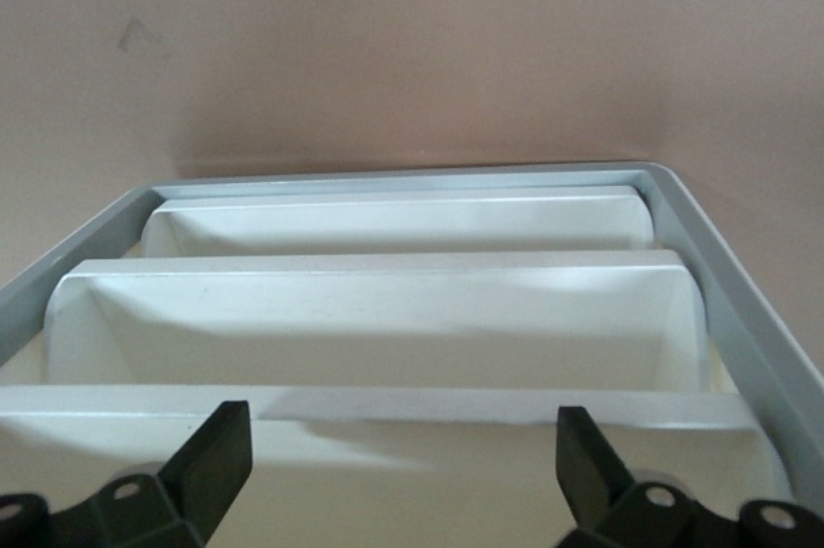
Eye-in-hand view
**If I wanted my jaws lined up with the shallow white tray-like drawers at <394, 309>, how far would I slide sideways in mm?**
I'd say 8 mm left.

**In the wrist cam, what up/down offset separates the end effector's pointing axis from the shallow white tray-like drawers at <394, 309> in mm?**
Go 26 mm up.

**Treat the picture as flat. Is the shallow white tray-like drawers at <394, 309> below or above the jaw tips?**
In the picture, the shallow white tray-like drawers at <394, 309> is above the jaw tips.

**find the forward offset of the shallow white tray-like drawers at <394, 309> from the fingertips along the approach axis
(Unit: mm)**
54 mm forward.

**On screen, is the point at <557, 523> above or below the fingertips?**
In the picture, the point at <557, 523> is below the fingertips.

